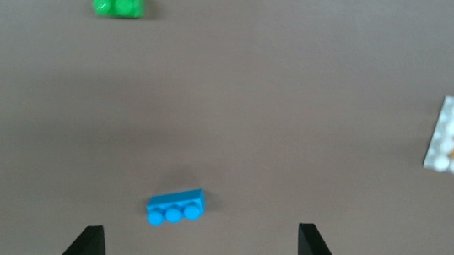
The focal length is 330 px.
fingertip distance (the block @ (171, 208)) - 41.1 centimetres
